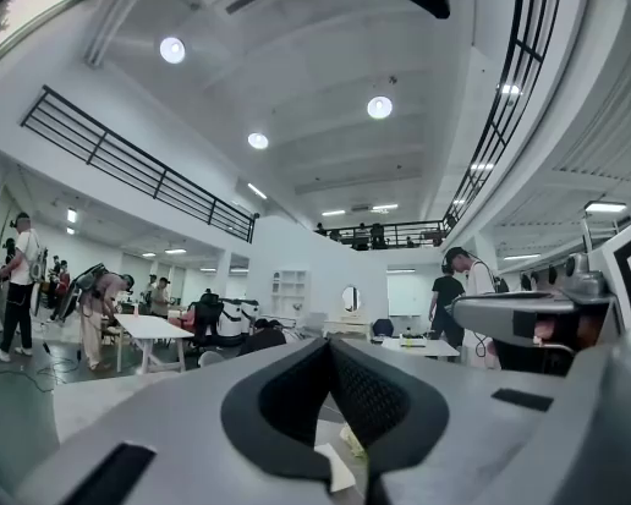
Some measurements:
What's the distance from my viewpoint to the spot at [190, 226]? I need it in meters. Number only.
3.70
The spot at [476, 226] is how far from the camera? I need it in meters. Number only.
2.76
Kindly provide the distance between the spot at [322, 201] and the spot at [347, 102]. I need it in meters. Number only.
4.00
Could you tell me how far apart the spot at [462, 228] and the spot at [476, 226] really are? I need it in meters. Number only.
0.55
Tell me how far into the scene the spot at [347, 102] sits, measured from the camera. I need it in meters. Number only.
3.72
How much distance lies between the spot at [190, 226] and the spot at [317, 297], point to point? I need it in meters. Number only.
3.35
